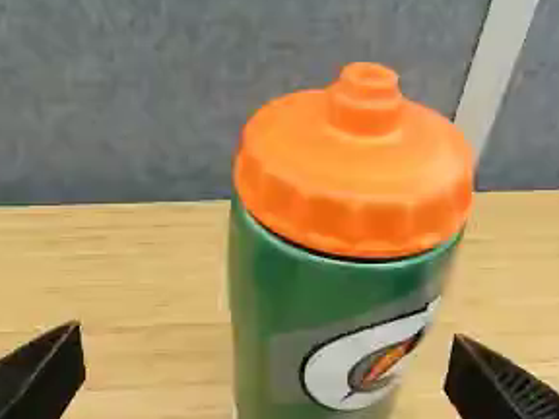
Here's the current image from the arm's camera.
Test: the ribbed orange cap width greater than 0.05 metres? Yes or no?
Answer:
yes
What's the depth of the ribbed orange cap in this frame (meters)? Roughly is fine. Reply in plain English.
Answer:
It's 0.12 metres away.
